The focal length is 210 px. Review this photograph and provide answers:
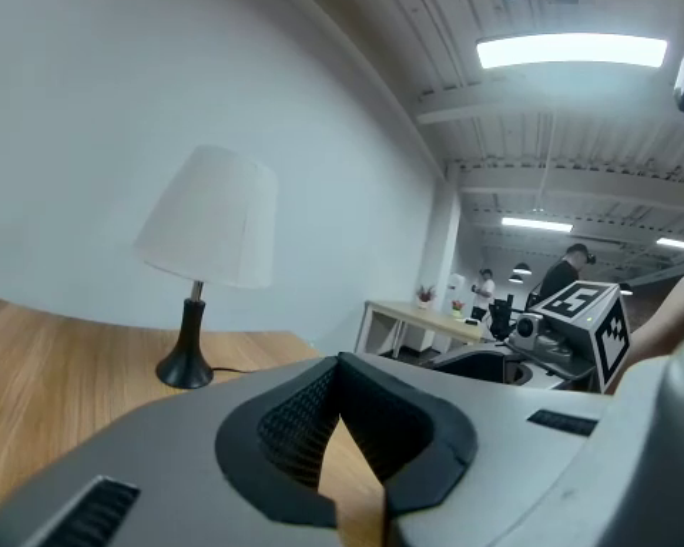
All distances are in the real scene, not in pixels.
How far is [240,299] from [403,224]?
5.778 ft

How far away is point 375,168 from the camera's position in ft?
5.454

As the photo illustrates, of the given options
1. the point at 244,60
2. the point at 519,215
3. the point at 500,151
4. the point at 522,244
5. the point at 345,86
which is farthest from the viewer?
the point at 522,244

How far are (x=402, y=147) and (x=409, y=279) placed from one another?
5.117ft

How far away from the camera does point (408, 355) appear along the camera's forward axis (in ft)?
9.582

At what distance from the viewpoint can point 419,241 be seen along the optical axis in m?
2.586

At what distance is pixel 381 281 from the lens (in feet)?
6.954

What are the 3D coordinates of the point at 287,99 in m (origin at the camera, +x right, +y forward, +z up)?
(-0.325, 0.972, 1.007)

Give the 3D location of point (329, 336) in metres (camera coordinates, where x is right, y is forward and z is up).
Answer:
(-0.100, 1.768, -0.530)

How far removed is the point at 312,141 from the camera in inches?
46.43

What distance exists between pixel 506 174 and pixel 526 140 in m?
0.668

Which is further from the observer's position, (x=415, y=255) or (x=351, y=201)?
(x=415, y=255)

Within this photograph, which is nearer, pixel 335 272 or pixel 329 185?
pixel 329 185

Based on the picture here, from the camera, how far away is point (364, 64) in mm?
1151

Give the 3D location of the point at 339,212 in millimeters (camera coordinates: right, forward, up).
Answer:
(-16, 1503, 440)

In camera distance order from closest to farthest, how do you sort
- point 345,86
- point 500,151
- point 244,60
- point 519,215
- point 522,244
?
1. point 244,60
2. point 345,86
3. point 500,151
4. point 519,215
5. point 522,244

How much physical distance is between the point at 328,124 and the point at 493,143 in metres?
2.238

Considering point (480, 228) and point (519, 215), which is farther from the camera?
point (480, 228)

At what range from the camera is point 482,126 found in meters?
1.809

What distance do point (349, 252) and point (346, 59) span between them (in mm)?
1544

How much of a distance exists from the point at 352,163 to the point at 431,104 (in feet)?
3.753

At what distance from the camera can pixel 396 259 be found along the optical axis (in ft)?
7.392

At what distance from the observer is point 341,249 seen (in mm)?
1614
